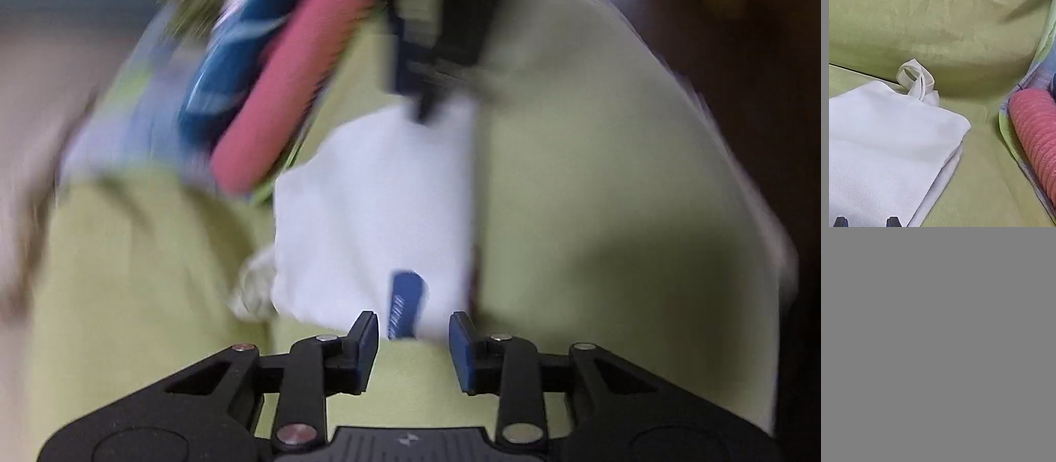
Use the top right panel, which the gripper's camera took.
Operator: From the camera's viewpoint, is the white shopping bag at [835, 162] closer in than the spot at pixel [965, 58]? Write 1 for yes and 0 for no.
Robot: 1
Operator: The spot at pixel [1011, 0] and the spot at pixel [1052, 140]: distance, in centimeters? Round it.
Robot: 30 centimeters.
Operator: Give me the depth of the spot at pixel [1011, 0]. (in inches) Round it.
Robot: 22 inches.
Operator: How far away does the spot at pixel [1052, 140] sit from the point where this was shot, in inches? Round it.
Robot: 17 inches.
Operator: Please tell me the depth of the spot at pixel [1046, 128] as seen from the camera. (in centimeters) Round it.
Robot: 45 centimeters.
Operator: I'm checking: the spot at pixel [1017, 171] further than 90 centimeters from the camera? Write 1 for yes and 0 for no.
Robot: 0
